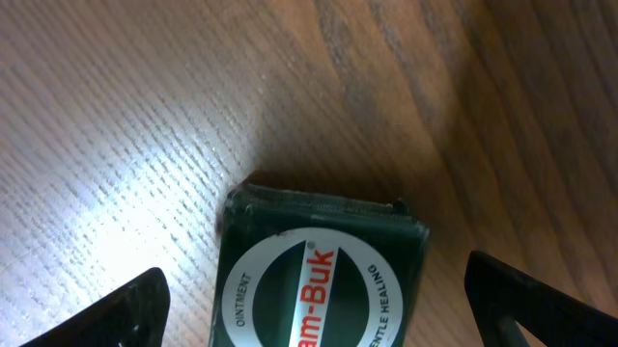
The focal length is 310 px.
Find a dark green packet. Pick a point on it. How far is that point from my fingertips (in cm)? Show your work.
Where the fingertips would meet: at (305, 287), depth ≈ 9.5 cm
Dark green packet: at (323, 252), depth ≈ 9.2 cm
Forward = object depth - fingertip depth = 9.2 - 9.5 = -0.3 cm
Right of the fingertips ≈ 0.5 cm
Down from the fingertips ≈ -1.1 cm
Straight-line distance = sqrt(forward^2 + right^2 + down^2) = sqrt((-0.3)^2 + 0.5^2 + (-1.1)^2) = 1.2 cm
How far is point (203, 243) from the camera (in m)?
0.119
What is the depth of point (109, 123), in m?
0.110
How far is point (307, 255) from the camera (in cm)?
9.2
